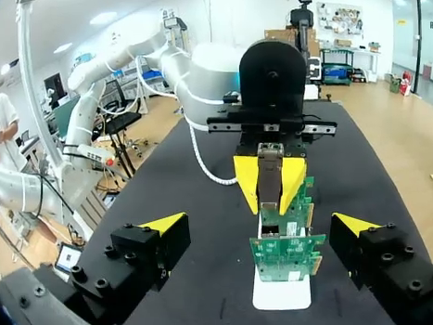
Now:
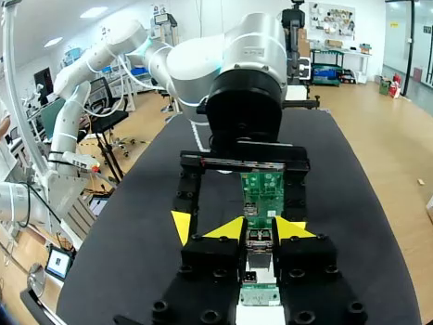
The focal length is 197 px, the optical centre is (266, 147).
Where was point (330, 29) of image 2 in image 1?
[339, 28]
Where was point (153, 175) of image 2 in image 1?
[168, 165]
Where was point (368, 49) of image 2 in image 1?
[377, 47]
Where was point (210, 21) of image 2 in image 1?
[219, 24]
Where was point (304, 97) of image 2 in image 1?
[316, 97]
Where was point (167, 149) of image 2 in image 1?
[182, 141]
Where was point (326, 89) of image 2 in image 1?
[337, 88]
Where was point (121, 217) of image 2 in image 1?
[135, 205]
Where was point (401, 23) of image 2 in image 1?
[409, 20]
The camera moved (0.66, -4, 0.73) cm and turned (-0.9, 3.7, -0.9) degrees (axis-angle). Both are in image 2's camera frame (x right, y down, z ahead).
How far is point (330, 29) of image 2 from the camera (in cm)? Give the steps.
In image 1: (339, 28)
Lens distortion: too large to triangulate
Depth by eye ≈ 326.7 cm
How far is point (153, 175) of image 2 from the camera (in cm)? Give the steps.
In image 1: (168, 165)
Lens distortion: too large to triangulate
Depth by eye ≈ 47.7 cm
